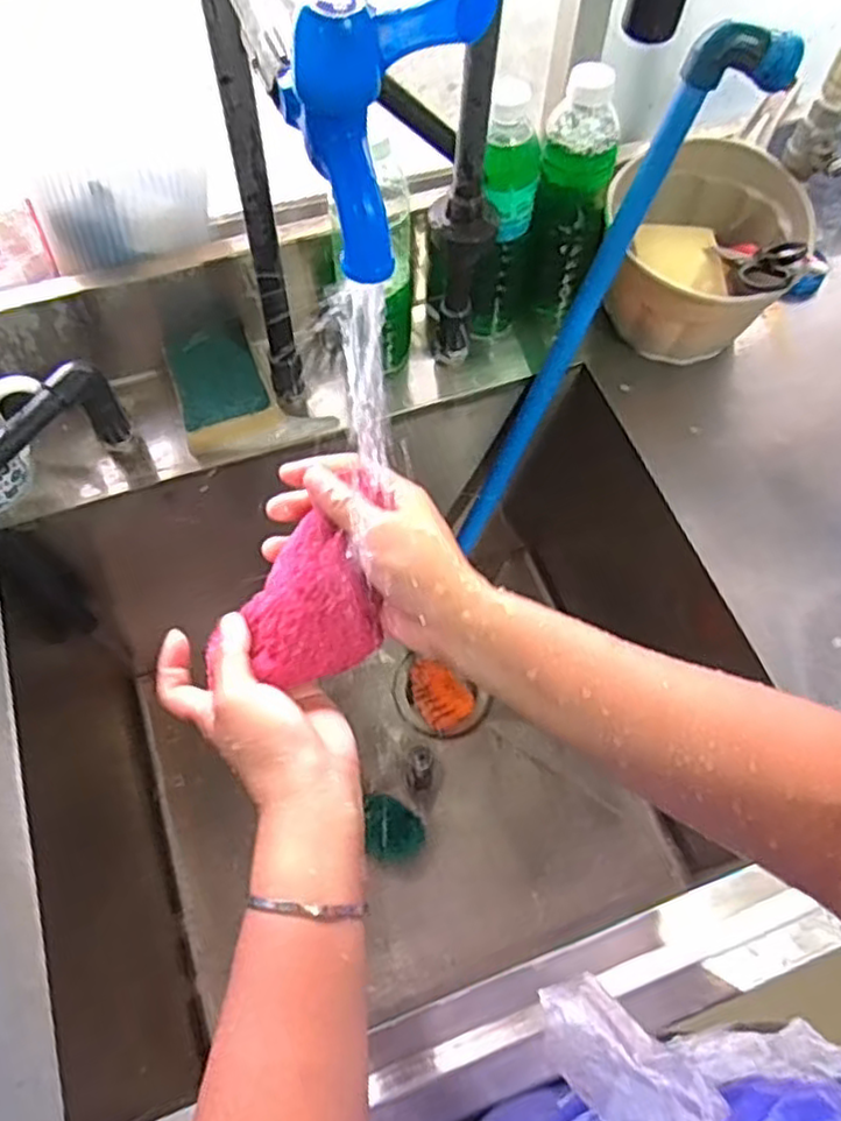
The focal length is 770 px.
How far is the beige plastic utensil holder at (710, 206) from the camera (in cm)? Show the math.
Edge pixels: (697, 136), (697, 363)
Real size: about 20.1 cm
Size in pixels = 363 - 136 = 227 px
Depth = focal length * real size / size in pixels = 770 * 20.1 / 227 = 68.2 cm
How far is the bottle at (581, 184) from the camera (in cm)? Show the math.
Edge pixels: (584, 62), (550, 338)
Real size: about 22.7 cm
Size in pixels = sqrt((584 - 550)^2 + (338 - 62)^2) = 278 px
Depth = focal length * real size / size in pixels = 770 * 22.7 / 278 = 62.9 cm
